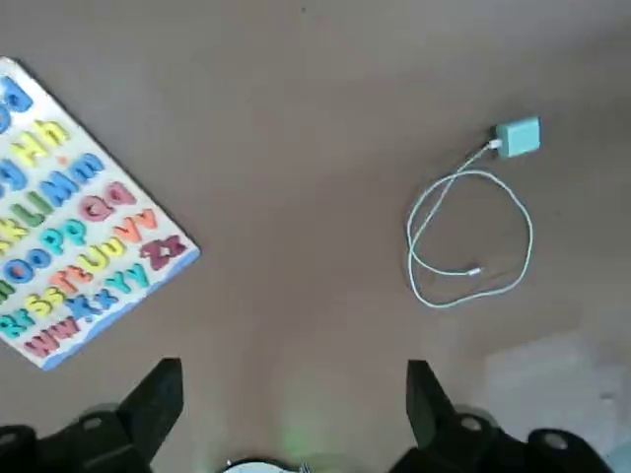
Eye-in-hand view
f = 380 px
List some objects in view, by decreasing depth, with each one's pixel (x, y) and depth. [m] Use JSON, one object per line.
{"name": "alphabet puzzle board", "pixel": [82, 244], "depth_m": 0.490}
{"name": "white charger with cable", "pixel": [513, 139], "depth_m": 0.481}

